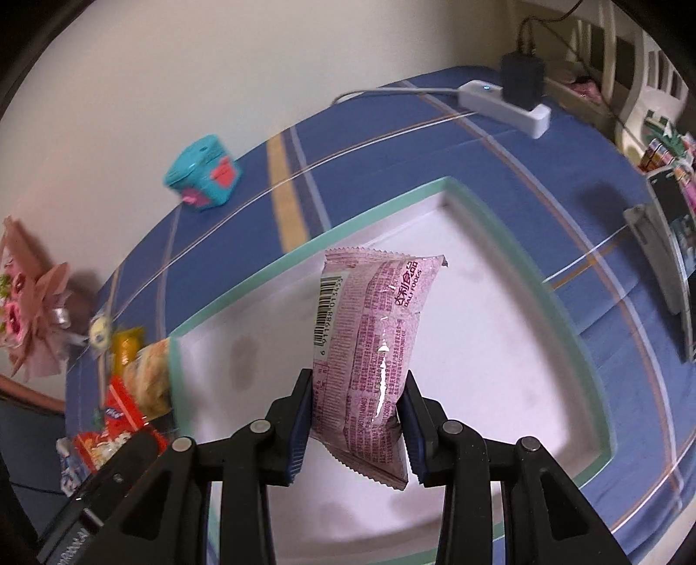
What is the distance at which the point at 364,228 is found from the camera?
205 millimetres

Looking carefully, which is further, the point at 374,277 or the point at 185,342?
the point at 185,342

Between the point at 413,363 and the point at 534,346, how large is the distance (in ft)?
0.282

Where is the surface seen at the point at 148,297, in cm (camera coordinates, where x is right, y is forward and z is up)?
(-29.9, 30.9, 1.2)

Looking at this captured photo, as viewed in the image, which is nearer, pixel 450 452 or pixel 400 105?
pixel 450 452

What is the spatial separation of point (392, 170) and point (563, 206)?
17.2cm

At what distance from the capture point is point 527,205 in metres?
0.186

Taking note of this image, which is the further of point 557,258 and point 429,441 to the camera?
point 557,258

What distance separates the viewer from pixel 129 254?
41.2cm

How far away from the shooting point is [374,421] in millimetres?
90

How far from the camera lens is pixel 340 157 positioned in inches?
10.72

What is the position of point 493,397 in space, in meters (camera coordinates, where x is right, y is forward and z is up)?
(0.090, 0.147, -0.059)

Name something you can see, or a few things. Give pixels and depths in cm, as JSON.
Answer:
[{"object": "black plug", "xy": [508, 100], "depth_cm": 19.8}, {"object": "tray", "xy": [270, 270], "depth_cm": 20.8}, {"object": "pink snack packet", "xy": [369, 347], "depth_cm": 9.3}]

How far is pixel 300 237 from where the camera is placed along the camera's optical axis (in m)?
0.244

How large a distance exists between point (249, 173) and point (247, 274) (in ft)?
0.610

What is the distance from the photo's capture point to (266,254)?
0.823 feet

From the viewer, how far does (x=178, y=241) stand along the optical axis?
13.03 inches

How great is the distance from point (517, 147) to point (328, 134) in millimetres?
238
